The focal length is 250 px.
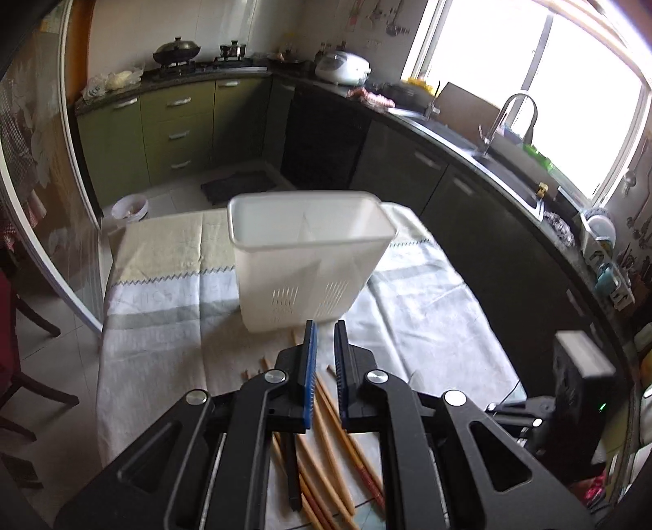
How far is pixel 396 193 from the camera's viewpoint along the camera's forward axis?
1.03 meters

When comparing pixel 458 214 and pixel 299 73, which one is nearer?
pixel 458 214

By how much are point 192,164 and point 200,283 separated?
59.97 inches

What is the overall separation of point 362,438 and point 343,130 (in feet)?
3.97

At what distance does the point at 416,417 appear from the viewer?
0.06 metres

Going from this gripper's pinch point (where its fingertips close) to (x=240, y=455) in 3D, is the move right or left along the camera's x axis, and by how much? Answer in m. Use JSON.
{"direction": "left", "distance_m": 0.020}

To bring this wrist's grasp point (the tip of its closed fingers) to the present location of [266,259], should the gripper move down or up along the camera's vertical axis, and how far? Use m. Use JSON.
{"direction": "up", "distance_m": 0.041}

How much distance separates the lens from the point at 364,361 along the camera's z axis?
0.296 feet

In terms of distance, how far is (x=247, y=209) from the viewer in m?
0.21

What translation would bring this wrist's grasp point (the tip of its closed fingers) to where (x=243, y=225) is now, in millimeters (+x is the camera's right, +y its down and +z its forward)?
(-71, -72, 81)

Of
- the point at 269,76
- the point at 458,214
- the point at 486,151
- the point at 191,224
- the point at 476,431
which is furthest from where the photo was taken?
the point at 269,76

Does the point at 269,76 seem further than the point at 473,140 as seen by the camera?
Yes

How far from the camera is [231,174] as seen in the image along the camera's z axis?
1679 mm

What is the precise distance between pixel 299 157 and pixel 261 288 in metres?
1.41

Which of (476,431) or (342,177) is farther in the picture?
(342,177)

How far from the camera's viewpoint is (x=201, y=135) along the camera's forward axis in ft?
4.35

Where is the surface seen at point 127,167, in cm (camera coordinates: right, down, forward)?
(-121.1, -61.6, 110.2)

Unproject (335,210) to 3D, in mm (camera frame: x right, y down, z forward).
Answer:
(11, -56, 245)

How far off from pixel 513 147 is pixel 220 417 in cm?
151.0

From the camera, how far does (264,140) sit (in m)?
1.66

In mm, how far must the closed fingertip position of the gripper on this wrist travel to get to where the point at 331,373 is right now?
175

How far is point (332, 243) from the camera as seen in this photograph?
19.2cm

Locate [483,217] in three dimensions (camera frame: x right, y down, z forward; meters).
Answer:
(0.571, -0.180, 0.758)

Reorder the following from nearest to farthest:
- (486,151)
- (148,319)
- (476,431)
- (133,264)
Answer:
(476,431), (148,319), (133,264), (486,151)

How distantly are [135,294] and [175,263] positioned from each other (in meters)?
0.08

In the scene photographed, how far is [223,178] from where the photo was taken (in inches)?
64.41

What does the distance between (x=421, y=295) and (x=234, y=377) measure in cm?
30.8
